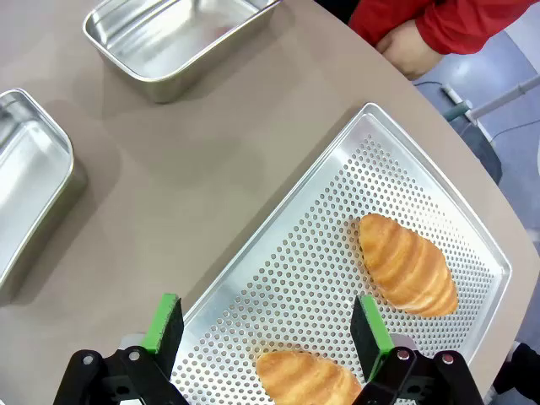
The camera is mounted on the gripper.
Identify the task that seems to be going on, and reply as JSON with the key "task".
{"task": "handling bread-like pastries with a robotic gripper"}
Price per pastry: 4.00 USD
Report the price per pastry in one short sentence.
The price per pastry is 4.00 USD.
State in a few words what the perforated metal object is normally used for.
Baking, cooling or draining food
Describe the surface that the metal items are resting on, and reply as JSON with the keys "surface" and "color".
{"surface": "smooth tabletop", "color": "beige"}
Tell me the distance from the viewpoint to pixel [376, 45]. (in cm)
44.5
